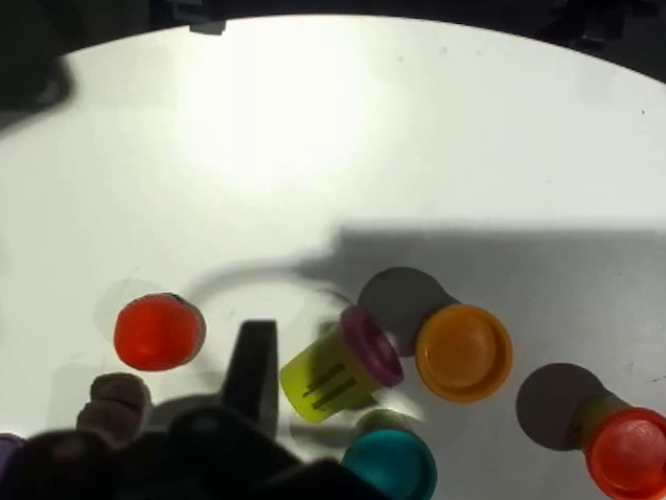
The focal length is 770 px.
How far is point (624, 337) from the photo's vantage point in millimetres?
452

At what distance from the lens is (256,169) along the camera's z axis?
44.3 centimetres

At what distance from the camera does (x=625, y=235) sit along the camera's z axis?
17.47 inches

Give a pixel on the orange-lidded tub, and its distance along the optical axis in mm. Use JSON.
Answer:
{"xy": [464, 353], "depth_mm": 404}

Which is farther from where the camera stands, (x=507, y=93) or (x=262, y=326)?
(x=507, y=93)

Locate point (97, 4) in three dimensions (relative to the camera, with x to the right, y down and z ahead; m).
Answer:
(-0.364, -0.381, 1.190)

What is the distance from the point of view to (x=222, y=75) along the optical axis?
1.428 feet

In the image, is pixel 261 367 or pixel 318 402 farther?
pixel 318 402

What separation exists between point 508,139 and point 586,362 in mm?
140

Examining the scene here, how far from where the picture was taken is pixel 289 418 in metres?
0.46

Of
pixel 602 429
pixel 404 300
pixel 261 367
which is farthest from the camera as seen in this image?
pixel 404 300

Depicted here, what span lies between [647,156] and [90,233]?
32.5cm

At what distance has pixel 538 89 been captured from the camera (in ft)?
1.42

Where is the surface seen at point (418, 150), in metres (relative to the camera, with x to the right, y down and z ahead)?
(0.049, -0.058, 0.440)

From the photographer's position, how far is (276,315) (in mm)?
455

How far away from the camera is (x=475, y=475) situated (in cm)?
46.4

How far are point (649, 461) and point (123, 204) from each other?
32.4 cm

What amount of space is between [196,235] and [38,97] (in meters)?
0.12
